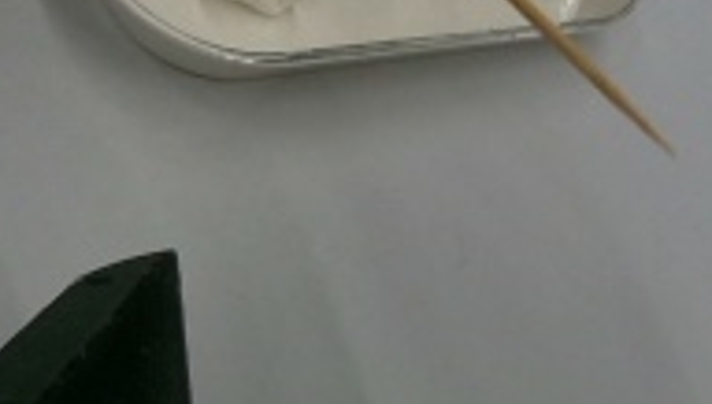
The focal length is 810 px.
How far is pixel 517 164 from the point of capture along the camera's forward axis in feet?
0.640

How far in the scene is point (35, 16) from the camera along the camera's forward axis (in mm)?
157

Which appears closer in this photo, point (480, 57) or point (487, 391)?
point (487, 391)

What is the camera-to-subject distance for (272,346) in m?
0.151

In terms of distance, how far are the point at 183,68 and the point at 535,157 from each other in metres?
0.088

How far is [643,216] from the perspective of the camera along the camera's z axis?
0.208m

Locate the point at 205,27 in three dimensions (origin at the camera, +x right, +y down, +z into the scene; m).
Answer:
(-0.030, -0.036, 0.169)

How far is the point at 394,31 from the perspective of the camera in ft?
0.626

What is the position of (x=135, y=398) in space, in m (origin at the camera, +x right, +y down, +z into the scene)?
(-0.021, 0.019, 0.079)

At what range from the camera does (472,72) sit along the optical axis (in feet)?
0.660

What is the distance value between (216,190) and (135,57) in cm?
3.1

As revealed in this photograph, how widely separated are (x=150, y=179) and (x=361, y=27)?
0.063 m

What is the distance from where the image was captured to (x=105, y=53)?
0.527 ft

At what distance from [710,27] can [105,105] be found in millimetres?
193

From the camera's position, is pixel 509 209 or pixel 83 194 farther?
pixel 509 209

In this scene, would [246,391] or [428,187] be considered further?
[428,187]

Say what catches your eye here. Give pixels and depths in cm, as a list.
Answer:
- tray (194, 46): 14.8 cm

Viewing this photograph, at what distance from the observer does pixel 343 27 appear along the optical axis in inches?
7.28
